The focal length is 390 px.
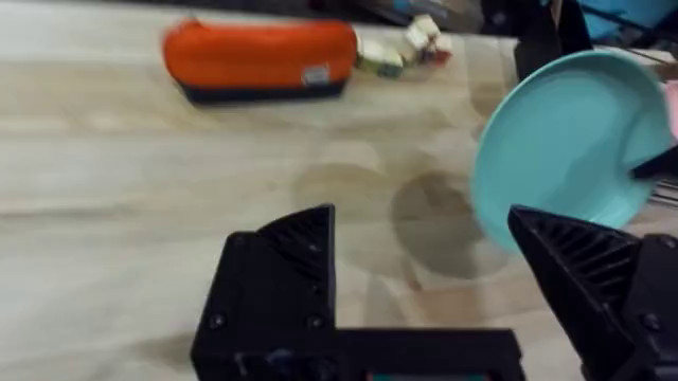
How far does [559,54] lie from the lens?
51.3 centimetres

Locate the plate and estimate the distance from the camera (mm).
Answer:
(571, 138), 330 mm

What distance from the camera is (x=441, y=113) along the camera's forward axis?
58.2 centimetres

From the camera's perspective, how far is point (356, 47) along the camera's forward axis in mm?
500

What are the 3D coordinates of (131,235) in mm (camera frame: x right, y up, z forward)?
(-211, -42, 398)

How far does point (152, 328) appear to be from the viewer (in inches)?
14.60

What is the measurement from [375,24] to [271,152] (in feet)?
5.364

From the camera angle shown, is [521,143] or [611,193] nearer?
[521,143]

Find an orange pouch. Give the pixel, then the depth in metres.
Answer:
(260, 58), 0.441 metres

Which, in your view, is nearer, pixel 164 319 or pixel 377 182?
pixel 164 319

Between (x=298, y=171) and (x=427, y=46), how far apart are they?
0.913ft

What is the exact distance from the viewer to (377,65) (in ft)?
1.825

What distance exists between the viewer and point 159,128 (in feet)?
1.485

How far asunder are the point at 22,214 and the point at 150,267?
0.133 m

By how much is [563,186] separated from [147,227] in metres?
0.408

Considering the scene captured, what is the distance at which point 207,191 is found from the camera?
0.438m

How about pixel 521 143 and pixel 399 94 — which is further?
pixel 399 94

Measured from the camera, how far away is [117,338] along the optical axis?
0.360 m

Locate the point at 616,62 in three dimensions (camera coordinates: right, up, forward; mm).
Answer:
(214, 101, 296)
